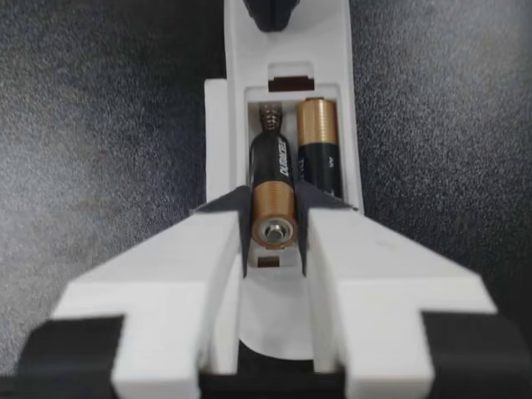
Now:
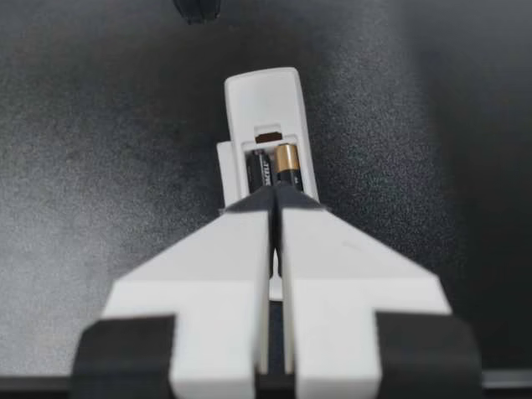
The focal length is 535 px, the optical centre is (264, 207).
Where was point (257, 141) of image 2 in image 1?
[271, 88]
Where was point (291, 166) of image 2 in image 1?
[322, 138]
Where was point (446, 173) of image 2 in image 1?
out of view
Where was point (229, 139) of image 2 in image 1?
[225, 77]
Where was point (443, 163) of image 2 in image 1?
out of view
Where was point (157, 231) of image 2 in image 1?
[91, 210]
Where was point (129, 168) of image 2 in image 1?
[59, 98]
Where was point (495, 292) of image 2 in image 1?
out of view
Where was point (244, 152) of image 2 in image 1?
[247, 103]
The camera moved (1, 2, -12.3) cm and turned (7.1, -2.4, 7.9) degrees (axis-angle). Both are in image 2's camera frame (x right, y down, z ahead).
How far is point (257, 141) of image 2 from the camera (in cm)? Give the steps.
Same point in image 1: (271, 88)
Lens distortion: small
Without the rotation = (271, 88) rotated by (-7.1, 2.4, -7.9) degrees = (281, 154)
Disparity in x = 281 - 257 = 24 px
Pixels from centre = 281 - 264 = 17 px
Depth = (focal length · move right - pixels from centre · move ahead) / disparity = (535 · 1 - 17 · (-12.3)) / 24 = (535 - (-209.1)) / 24 = 744.1 / 24 = 31.0 cm
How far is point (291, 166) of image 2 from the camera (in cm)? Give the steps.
Same point in image 1: (322, 138)
Lens distortion: small
Without the rotation = (322, 138) rotated by (-7.1, 2.4, -7.9) degrees = (339, 195)
Disparity in x = 339 - 291 = 48 px
Pixels from centre = 339 - 264 = 75 px
Depth = (focal length · move right - pixels from centre · move ahead) / disparity = (535 · 1 - 75 · (-12.3)) / 48 = (535 - (-922.5)) / 48 = 1457.5 / 48 = 30.4 cm
